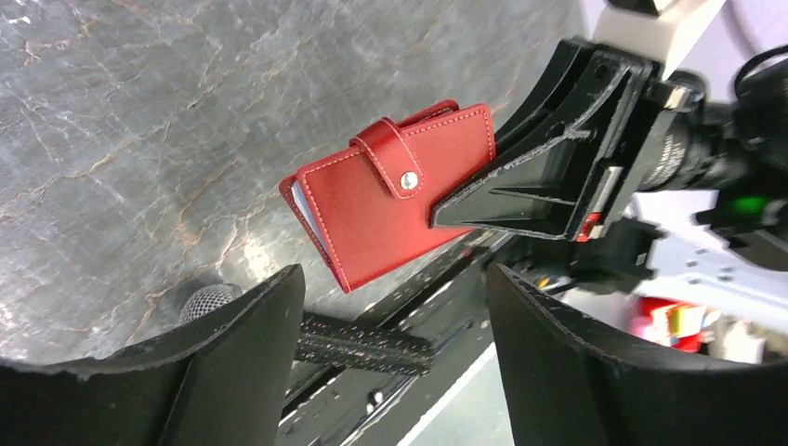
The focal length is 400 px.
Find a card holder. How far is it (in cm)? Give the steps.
Position in the image: (390, 200)
Opposite edges: (308, 234), (493, 140)
Apparent size = sqrt((493 - 308)**2 + (234 - 140)**2) = 208 px
Real size ~ 11.2 cm
Depth = focal length * real size / apparent size = 400 * 11.2 / 208 = 21.5 cm
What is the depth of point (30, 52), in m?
0.228
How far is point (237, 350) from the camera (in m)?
0.085
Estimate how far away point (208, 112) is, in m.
0.287
